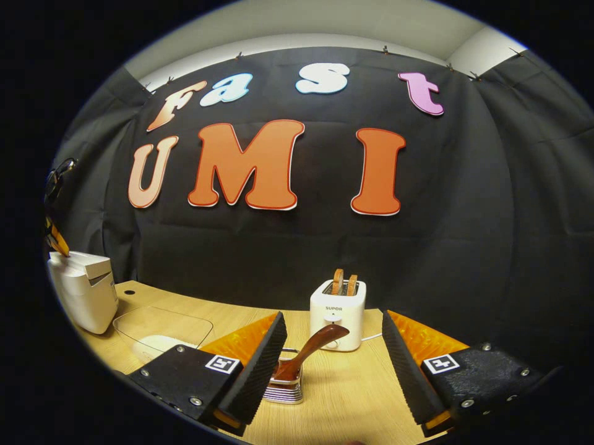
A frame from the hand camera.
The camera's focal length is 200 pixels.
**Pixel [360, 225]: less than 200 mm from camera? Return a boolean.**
false

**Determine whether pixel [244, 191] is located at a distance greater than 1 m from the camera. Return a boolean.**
false

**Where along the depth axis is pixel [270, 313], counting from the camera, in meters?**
0.597 m

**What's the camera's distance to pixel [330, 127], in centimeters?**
57.9 cm

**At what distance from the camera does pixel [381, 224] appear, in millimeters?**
583 mm

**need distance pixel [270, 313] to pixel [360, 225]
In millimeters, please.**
438 mm

